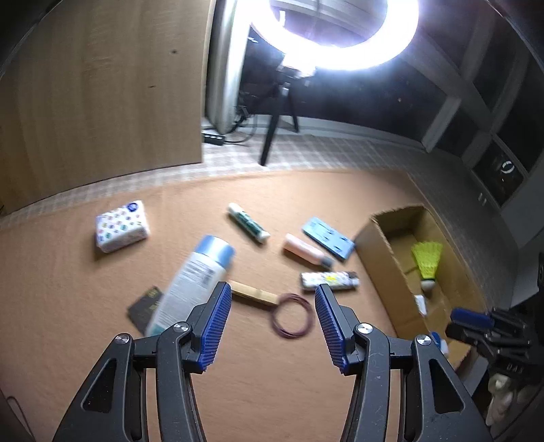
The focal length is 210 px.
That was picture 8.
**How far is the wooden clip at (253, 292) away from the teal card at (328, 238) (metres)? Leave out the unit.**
0.138

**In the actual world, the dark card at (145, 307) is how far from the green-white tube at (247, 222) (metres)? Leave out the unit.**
0.170

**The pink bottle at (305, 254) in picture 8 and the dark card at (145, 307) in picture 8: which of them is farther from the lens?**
pink bottle

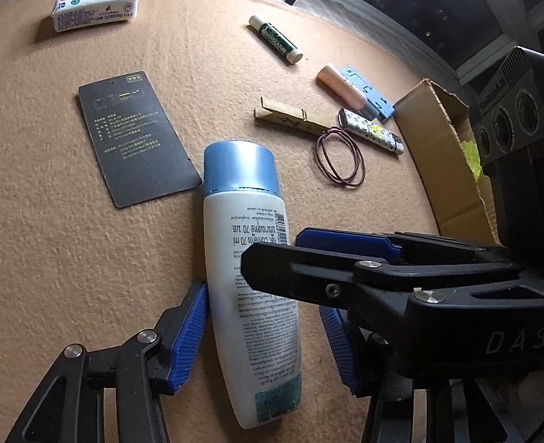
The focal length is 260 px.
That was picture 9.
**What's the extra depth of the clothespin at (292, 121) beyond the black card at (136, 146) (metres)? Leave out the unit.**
0.051

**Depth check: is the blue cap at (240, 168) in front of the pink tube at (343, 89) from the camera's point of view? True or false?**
true

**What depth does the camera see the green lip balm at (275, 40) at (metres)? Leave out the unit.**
0.208

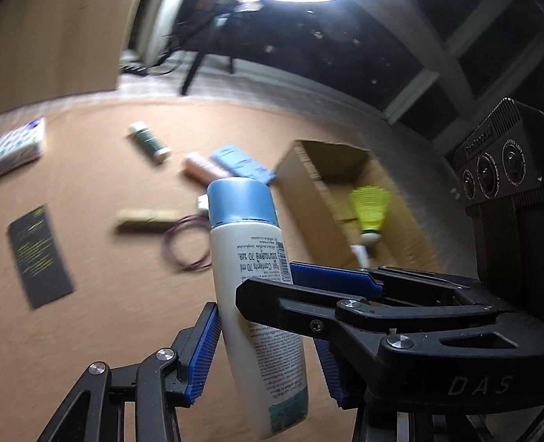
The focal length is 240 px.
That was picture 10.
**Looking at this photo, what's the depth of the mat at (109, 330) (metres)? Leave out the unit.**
0.137

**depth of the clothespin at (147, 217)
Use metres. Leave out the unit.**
0.191

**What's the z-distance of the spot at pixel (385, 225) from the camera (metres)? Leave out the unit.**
0.346

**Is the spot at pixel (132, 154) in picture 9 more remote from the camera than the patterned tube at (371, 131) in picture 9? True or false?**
false

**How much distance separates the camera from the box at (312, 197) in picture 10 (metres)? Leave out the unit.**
0.250

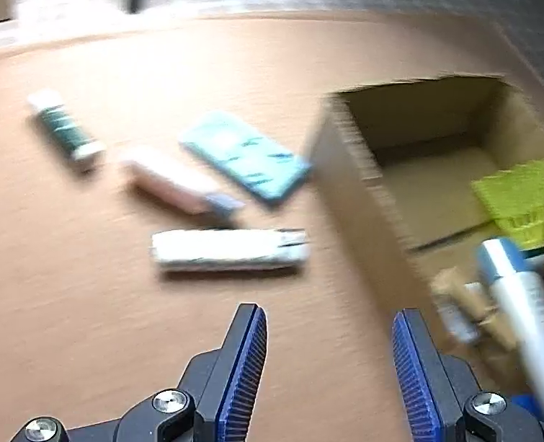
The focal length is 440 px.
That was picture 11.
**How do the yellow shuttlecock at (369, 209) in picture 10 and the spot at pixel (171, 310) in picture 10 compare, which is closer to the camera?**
spot at pixel (171, 310) in picture 10

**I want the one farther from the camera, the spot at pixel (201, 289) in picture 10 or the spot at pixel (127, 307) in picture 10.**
spot at pixel (201, 289) in picture 10

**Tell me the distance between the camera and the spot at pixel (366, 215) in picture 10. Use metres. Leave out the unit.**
0.315

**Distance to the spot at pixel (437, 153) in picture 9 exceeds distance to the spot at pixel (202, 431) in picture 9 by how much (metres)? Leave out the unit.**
0.133

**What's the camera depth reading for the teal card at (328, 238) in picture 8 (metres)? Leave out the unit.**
0.298

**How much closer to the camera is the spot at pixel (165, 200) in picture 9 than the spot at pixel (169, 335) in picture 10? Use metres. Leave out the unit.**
0.027

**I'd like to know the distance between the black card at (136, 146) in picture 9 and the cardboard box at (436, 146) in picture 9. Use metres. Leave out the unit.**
0.272

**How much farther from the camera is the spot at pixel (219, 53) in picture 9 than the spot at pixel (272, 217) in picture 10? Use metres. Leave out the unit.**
0.054

